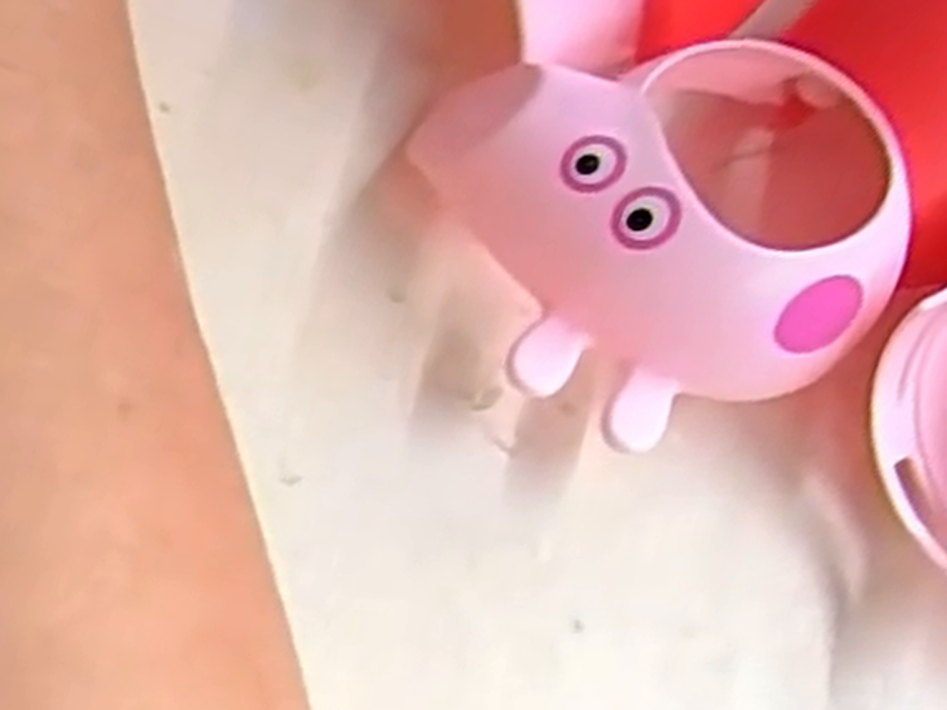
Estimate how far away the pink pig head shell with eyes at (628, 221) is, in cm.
16.5
